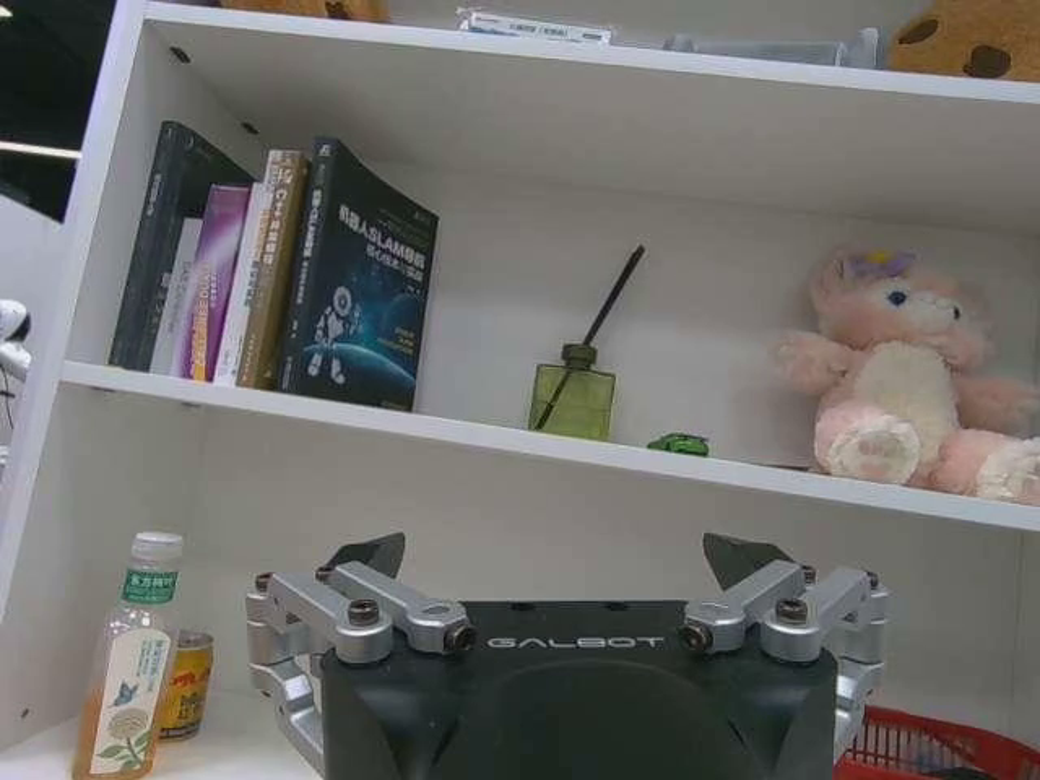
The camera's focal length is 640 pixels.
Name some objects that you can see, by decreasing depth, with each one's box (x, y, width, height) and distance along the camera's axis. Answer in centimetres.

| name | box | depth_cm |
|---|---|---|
| green glass bottle | [528, 343, 88, 97] | 69.7 |
| red plastic basket | [835, 707, 205, 73] | 66.0 |
| black book | [280, 138, 159, 273] | 65.2 |
| black book | [109, 120, 143, 250] | 62.6 |
| white book | [150, 218, 52, 157] | 62.1 |
| pink plush toy | [777, 250, 263, 255] | 61.4 |
| purple book | [176, 185, 74, 197] | 61.0 |
| yellow can | [159, 630, 54, 109] | 59.8 |
| white book | [213, 182, 58, 205] | 59.1 |
| brown book | [237, 150, 70, 238] | 57.4 |
| green toy car | [647, 432, 61, 25] | 56.9 |

